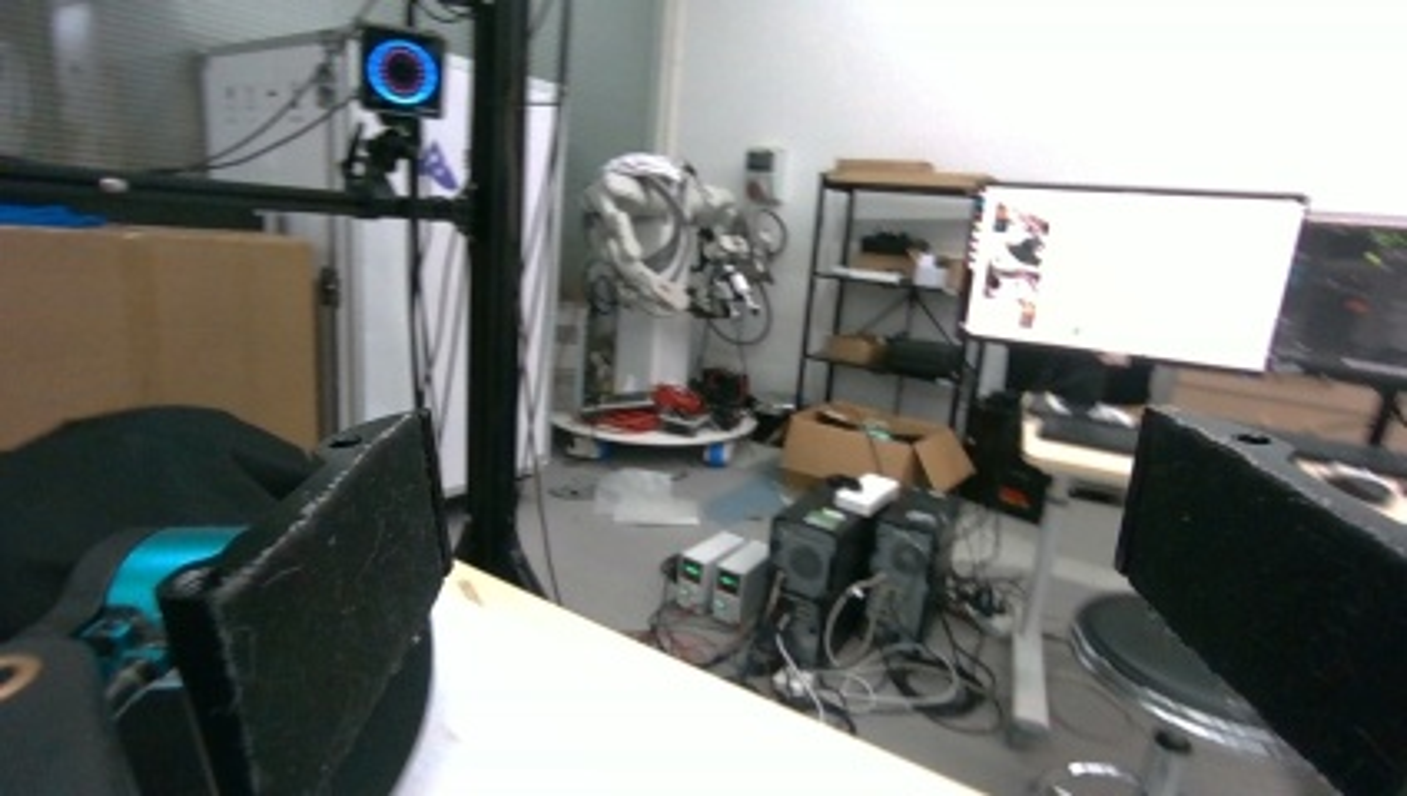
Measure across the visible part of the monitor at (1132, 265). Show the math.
Actual size: about 35.1 cm
Endpoints: (1122, 354), (1141, 189)
Size in pixels = sqrt((1141 - 1122)^2 + (354 - 189)^2) = 166 px
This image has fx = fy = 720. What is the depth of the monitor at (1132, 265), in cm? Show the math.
Depth = focal length * actual size / size in pixels = 720 * 35.1 / 166 = 152.2 cm
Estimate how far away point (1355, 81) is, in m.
2.384
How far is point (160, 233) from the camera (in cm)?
159.7
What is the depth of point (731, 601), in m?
1.876
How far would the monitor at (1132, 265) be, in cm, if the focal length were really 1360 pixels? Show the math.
Depth = focal length * actual size / size in pixels = 1360 * 35.1 / 166 = 287.6 cm
